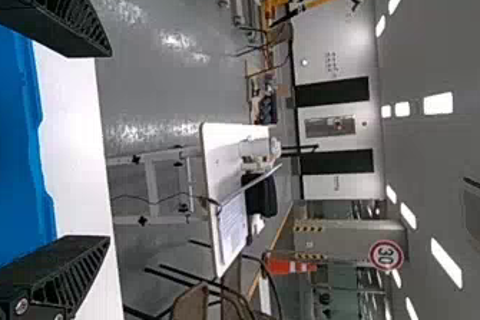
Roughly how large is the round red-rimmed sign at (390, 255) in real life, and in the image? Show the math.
Actual size ≈ 45.5 cm
Edge pixels: (370, 255), (403, 255)
Size in the image = 403 - 370 = 33 px
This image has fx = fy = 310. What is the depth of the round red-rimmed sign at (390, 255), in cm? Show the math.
Depth = focal length × actual size / size in the image = 310 × 45.5 / 33 = 427.4 cm
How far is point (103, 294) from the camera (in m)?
0.53
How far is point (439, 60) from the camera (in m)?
4.45
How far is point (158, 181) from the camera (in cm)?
214.4
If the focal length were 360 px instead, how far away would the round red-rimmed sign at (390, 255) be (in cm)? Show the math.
Depth = focal length × actual size / size in the image = 360 × 45.5 / 33 = 496.4 cm
